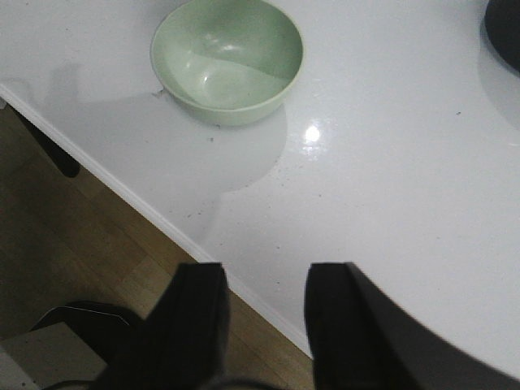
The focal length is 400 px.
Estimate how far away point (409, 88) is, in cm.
41.1
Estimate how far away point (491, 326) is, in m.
0.314
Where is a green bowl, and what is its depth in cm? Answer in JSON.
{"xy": [226, 56], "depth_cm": 40.6}
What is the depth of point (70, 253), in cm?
113.6
